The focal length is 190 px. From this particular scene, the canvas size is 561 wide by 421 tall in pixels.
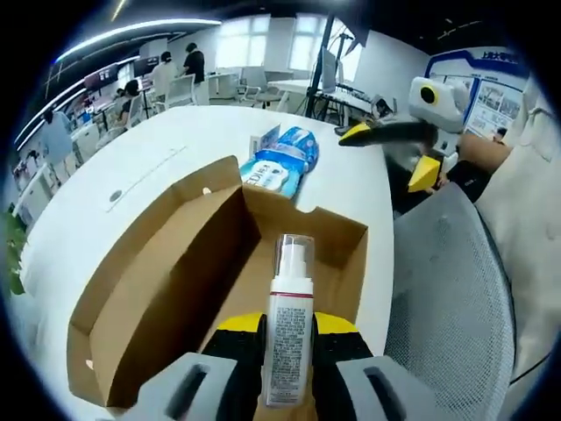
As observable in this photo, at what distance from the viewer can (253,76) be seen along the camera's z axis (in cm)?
220.7

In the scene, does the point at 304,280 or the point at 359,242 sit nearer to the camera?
the point at 304,280

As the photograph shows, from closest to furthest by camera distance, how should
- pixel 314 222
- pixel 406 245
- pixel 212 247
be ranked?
pixel 212 247
pixel 314 222
pixel 406 245

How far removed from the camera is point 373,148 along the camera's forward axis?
1.879 feet

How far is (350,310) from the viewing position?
14.5 cm

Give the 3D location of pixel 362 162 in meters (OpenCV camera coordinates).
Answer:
(0.209, -0.189, 0.474)

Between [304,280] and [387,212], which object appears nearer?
[304,280]

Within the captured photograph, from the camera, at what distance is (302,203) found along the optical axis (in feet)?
1.087

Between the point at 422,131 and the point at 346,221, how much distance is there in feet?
0.556

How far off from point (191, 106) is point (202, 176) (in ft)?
2.980

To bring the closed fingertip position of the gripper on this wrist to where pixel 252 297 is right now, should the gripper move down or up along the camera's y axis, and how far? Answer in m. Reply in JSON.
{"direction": "down", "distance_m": 0.033}

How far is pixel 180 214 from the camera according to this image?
24.1 centimetres

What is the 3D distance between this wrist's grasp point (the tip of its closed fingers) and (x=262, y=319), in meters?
0.028

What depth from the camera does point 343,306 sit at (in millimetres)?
169

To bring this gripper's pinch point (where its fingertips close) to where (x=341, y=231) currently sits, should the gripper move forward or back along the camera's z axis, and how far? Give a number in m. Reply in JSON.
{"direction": "forward", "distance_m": 0.077}

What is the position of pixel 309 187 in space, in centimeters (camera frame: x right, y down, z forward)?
(4.2, -8.4, 36.4)

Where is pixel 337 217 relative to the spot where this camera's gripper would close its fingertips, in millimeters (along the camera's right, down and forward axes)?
(54, -62, 67)

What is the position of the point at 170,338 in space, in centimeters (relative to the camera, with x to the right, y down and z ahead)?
(-11.8, 10.9, 13.2)

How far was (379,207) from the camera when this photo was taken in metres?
0.357

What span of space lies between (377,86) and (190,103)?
11.529 ft

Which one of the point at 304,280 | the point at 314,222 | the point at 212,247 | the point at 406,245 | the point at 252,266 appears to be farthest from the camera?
the point at 406,245

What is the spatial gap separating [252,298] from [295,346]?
0.131 m

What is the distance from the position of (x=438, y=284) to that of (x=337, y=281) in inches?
6.65

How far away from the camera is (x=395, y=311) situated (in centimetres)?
25.1

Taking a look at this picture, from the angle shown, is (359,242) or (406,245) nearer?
(359,242)

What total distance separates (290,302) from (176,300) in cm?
11.4

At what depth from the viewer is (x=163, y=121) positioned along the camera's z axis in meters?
0.603
